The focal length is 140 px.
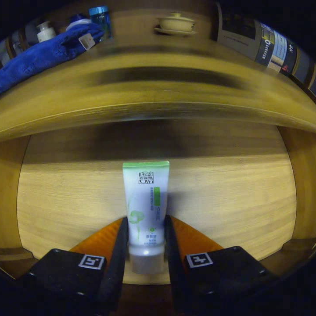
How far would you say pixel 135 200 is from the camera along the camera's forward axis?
0.121 metres

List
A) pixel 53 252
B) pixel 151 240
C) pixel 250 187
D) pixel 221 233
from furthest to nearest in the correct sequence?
pixel 250 187 > pixel 221 233 > pixel 151 240 > pixel 53 252

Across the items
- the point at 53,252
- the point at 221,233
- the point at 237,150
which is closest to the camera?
the point at 53,252

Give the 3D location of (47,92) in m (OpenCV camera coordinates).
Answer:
(-0.088, -0.063, 0.078)

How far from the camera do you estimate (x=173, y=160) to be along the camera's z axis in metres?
0.186

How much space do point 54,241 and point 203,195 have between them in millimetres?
223

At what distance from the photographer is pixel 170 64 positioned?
8.8 centimetres

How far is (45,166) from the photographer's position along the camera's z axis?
0.180 m

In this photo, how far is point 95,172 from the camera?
17.8 centimetres

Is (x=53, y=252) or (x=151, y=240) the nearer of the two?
(x=53, y=252)

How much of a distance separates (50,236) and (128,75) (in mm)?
242

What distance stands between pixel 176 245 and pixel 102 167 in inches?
5.62

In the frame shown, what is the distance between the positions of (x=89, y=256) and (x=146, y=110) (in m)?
0.103

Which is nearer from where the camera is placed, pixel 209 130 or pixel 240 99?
pixel 240 99

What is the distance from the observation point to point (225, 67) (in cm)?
9.3

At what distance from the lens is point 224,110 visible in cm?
7.3

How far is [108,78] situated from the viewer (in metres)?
0.079

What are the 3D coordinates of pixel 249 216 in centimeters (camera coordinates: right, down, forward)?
(13.1, 9.1, 15.6)

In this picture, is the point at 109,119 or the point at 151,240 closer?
the point at 109,119

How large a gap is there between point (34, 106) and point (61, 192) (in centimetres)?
14.4

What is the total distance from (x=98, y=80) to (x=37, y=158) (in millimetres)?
208

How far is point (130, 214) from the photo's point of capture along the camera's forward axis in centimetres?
12.2

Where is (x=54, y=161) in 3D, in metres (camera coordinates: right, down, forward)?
(-0.162, 0.006, 0.184)
